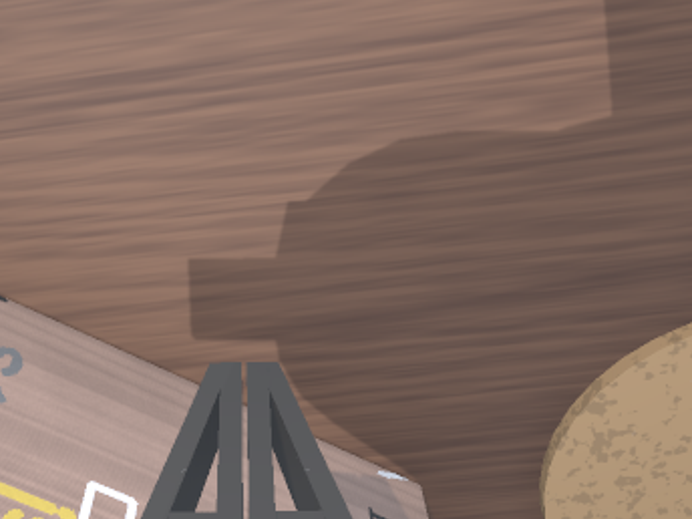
Question: What is the full left/right, up/down, forward/back move of the jaws toward the coaster located at [662, 469]?
A: left 0.10 metres, up 0.07 metres, forward 0.06 metres
B: right 0.10 metres, up 0.07 metres, forward 0.06 metres
C: right 0.10 metres, down 0.07 metres, forward 0.06 metres
D: left 0.10 metres, down 0.07 metres, forward 0.06 metres
Answer: C

